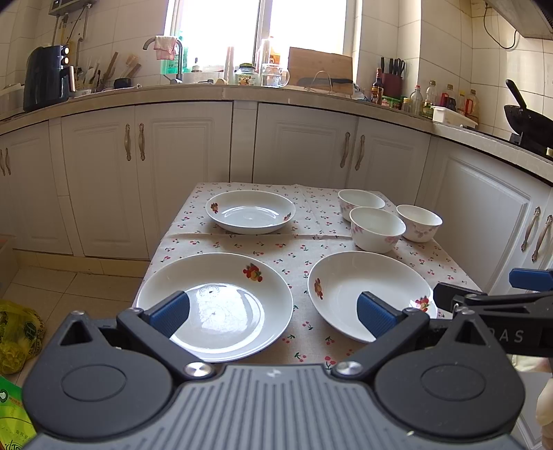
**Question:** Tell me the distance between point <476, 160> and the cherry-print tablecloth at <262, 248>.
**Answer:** 83.4 cm.

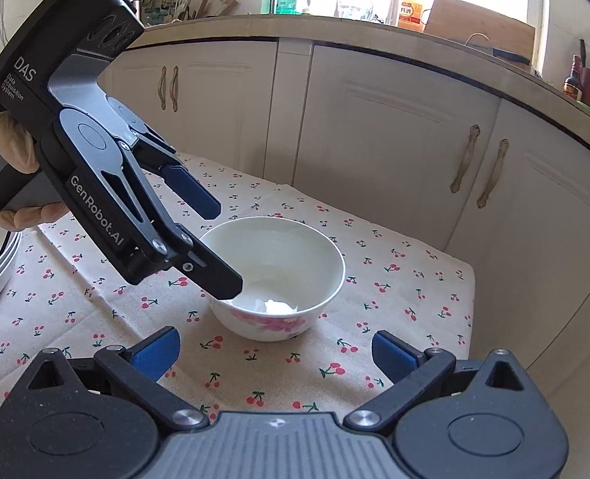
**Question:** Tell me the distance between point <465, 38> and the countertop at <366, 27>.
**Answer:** 50.0 cm.

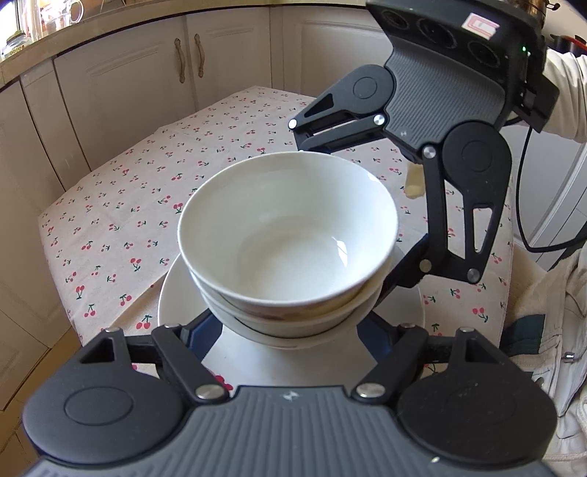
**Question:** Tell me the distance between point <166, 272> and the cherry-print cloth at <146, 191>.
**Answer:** 14.9 cm.

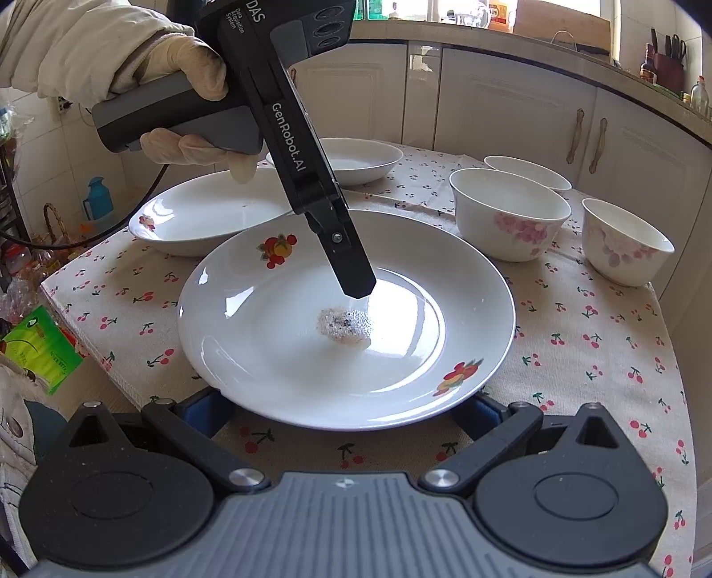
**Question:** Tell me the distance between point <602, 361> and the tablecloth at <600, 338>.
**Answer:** 2.4 cm.

